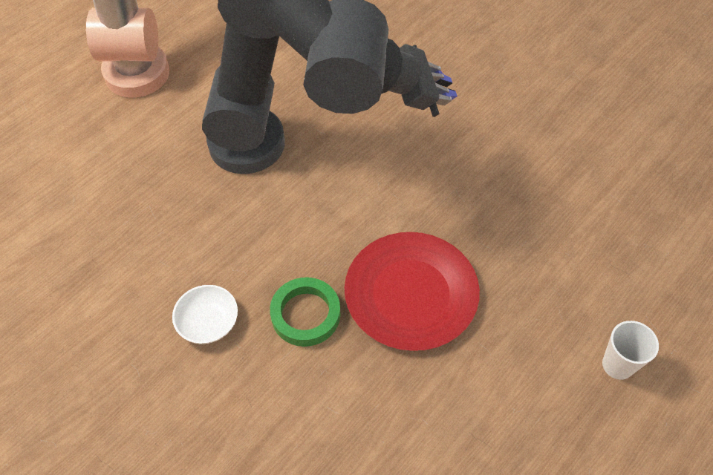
the plate at (411, 291) vs pixel (286, 19), which is further away
Reply in plain English.
=> Of the two, the plate at (411, 291) and pixel (286, 19), the farther is the plate at (411, 291).
How much distance lies between the cup at (630, 346) and the bowl at (205, 314), point to point, in inches? Reply in plain English.
=> In the real scene, the cup at (630, 346) and the bowl at (205, 314) are separated by 25.8 inches, point to point.
How far off is the bowl at (205, 314) from whoever took this picture, in inches? Reply in plain English.
=> Measured from the camera, the bowl at (205, 314) is 46.5 inches away.
the depth at pixel (645, 426), in inches? Reply in plain English.
=> Relative to the camera, pixel (645, 426) sits at a depth of 42.5 inches.
How far off is the cup at (630, 346) from whoever took this picture, in inches? Reply in plain English.
=> The camera is separated from the cup at (630, 346) by 44.0 inches.
What is the distance between the camera and pixel (229, 140), in inches? Reply in plain English.
=> From where the picture was taken, pixel (229, 140) is about 50.1 inches away.
